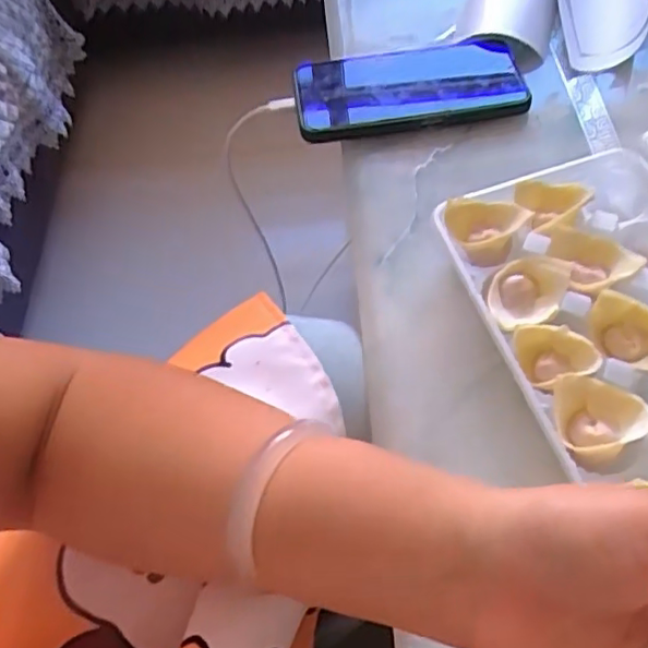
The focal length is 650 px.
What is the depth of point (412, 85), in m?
0.451
